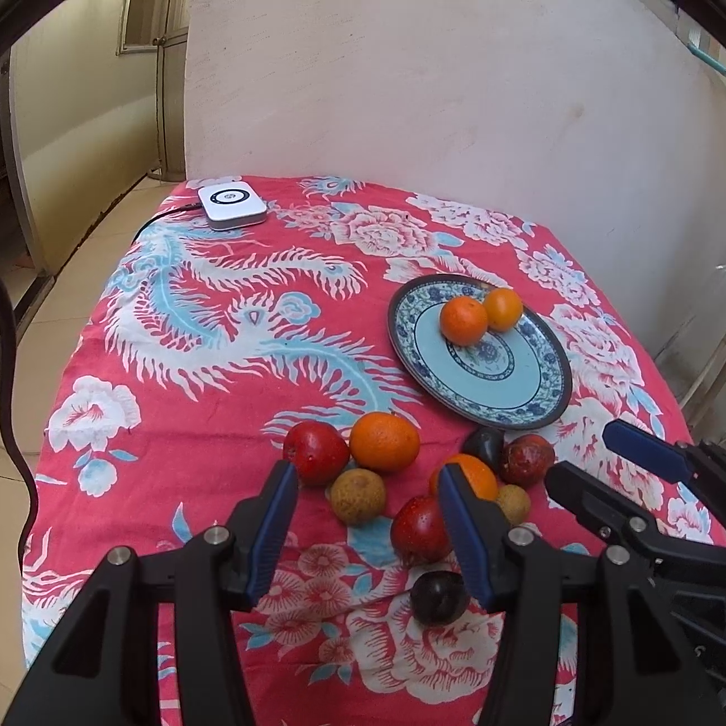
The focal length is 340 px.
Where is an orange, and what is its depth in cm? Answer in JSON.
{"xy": [384, 442], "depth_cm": 15.3}
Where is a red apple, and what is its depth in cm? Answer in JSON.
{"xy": [316, 447], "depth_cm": 14.9}
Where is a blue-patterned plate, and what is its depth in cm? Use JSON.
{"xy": [511, 379], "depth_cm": 22.9}
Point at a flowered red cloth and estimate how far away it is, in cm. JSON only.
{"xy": [213, 341], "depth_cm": 20.3}
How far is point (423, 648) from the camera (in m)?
0.12
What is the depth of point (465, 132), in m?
0.35
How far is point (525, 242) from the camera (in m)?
0.41
